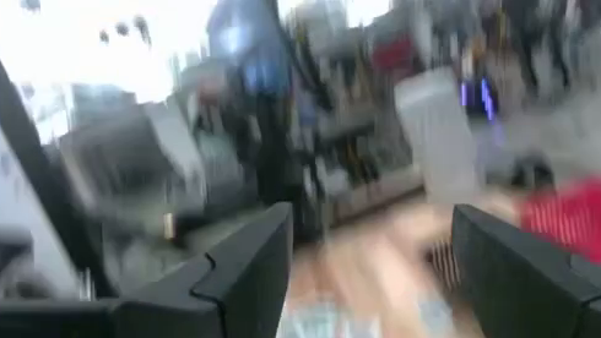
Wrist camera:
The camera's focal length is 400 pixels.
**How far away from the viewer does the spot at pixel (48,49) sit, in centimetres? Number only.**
250

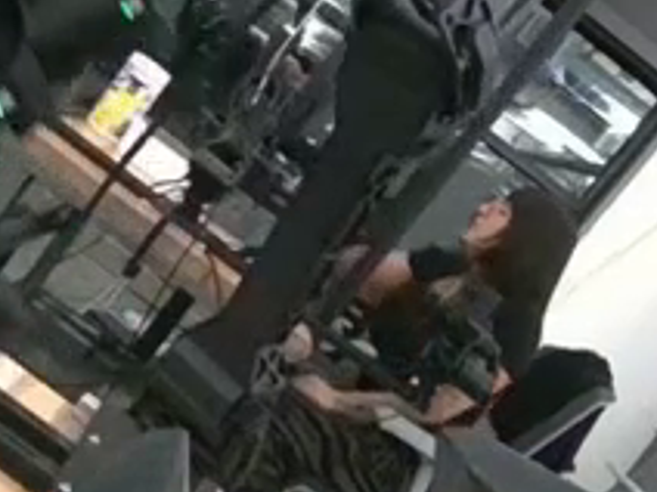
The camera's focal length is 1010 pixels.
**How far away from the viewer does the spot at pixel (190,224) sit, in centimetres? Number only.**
192

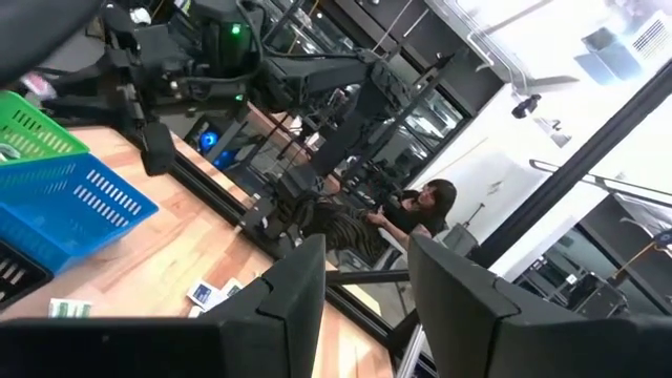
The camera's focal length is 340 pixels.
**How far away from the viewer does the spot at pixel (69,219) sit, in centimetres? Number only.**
39

